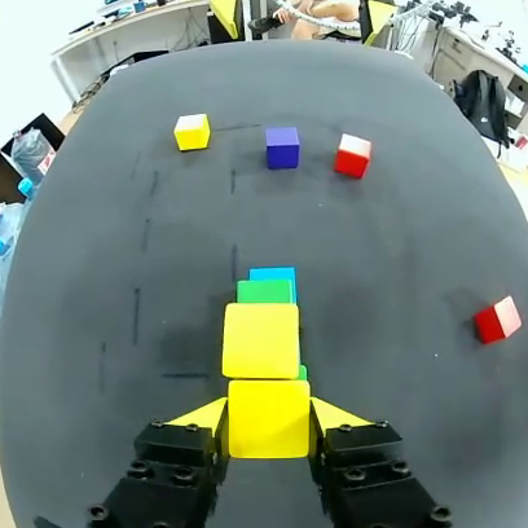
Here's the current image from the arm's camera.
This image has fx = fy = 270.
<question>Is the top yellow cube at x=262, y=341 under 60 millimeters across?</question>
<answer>Yes.</answer>
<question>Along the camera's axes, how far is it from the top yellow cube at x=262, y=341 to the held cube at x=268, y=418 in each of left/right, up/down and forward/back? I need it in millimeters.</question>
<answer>Right 3 millimeters, down 30 millimeters and back 8 millimeters.</answer>
